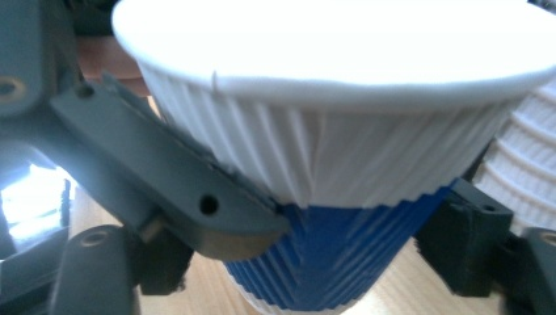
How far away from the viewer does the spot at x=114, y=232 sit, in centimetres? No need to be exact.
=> 6
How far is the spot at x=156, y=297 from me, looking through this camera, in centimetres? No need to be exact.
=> 16
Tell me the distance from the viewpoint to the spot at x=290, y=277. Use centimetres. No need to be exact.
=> 7
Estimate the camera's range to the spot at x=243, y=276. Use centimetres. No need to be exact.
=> 8
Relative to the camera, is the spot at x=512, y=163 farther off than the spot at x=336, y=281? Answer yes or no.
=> yes
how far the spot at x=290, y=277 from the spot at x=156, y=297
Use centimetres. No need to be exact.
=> 13
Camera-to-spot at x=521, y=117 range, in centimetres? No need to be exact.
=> 12
